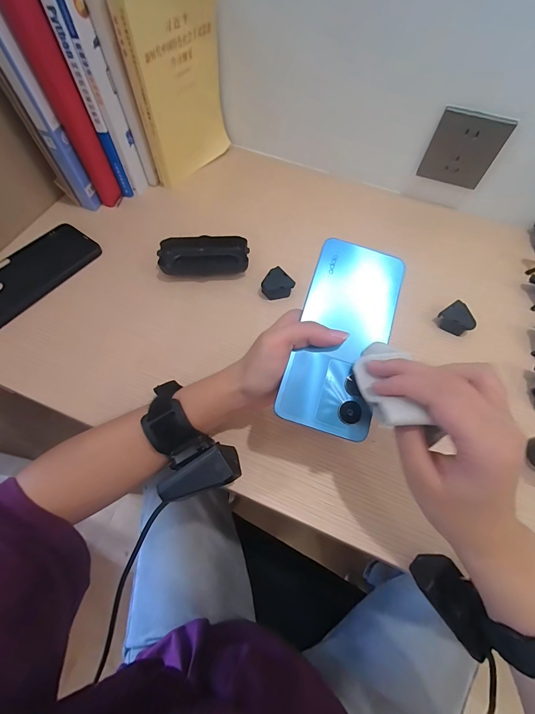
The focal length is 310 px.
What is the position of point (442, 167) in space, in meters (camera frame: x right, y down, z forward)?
(0.247, -0.268, 0.433)

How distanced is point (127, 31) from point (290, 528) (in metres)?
1.084

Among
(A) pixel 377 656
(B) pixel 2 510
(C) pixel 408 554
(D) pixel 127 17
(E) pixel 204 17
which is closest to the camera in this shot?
(B) pixel 2 510

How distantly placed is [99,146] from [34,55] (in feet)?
0.313

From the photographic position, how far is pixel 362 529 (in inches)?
11.00

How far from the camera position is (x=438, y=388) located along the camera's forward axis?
0.628 feet

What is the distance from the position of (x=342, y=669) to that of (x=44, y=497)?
486mm

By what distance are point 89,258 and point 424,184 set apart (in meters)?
0.497

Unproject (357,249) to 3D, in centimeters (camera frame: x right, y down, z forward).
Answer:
(7.9, -9.4, 27.0)

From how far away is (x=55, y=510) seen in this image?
25.1 cm

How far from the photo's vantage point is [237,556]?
53.0cm

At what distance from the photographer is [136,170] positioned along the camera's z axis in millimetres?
446

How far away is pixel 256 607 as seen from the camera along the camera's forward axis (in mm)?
524

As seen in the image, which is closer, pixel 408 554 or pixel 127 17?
pixel 408 554

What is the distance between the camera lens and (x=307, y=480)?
29.2 centimetres

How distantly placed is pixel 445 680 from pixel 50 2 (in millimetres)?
907

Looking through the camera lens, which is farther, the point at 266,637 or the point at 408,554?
the point at 266,637

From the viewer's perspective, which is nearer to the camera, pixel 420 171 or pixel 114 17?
pixel 114 17

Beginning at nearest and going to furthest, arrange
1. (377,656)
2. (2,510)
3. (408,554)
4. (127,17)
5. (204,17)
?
(2,510), (408,554), (127,17), (204,17), (377,656)

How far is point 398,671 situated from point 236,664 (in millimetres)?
247

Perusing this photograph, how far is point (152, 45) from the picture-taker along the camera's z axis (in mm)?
348

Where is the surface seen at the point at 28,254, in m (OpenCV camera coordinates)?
(-0.309, -0.132, 0.397)

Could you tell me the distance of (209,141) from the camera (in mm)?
484
